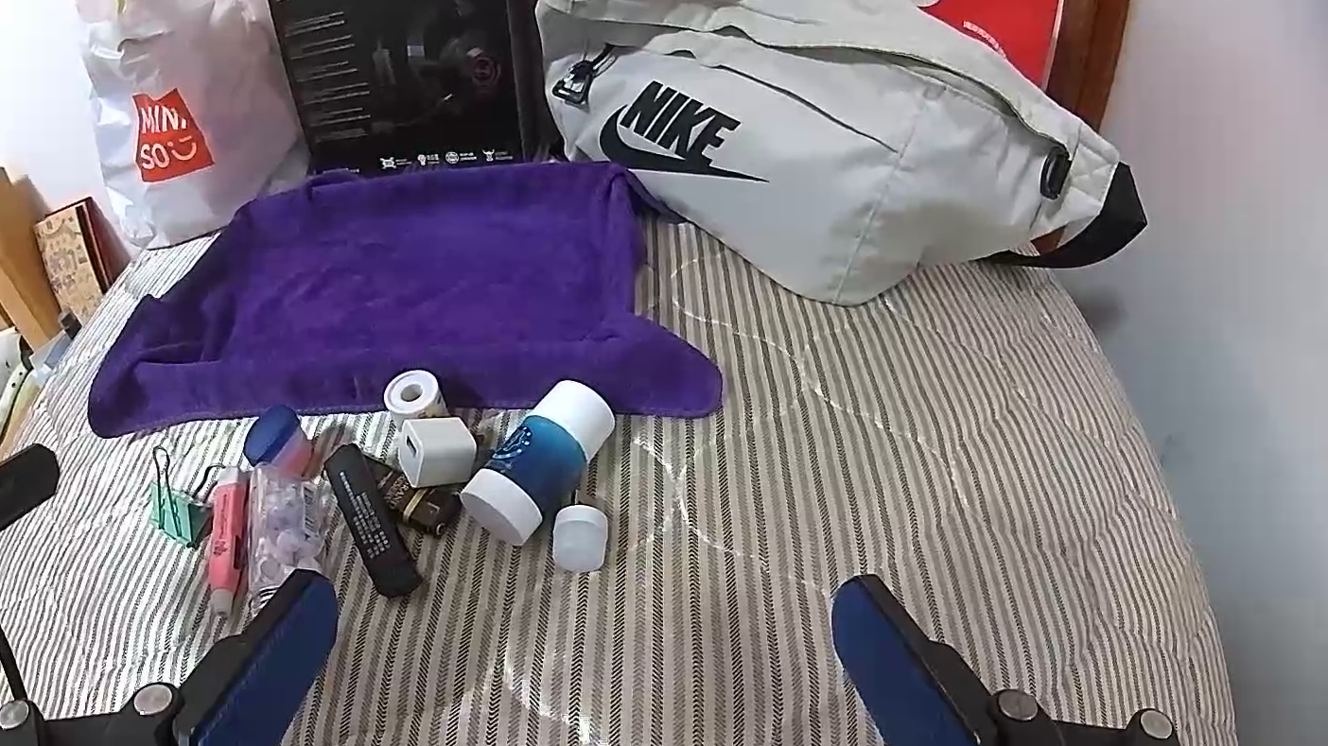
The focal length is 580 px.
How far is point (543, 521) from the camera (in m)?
0.265
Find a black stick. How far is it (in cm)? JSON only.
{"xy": [373, 519], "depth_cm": 25.1}
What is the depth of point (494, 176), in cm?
41.9
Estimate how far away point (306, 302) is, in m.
0.378
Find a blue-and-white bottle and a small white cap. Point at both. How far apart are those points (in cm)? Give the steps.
Blue-and-white bottle: at (538, 459), depth ≈ 25.0 cm
Small white cap: at (579, 538), depth ≈ 24.0 cm
Difference across the image ≈ 3.7 cm
Depth difference = 25.0 - 24.0 = 1.0 cm
Distance = sqrt(difference across the image^2 + depth difference^2) = sqrt(3.7^2 + 1.0^2) = 3.8 cm
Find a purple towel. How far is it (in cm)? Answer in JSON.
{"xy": [404, 297], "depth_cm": 37.1}
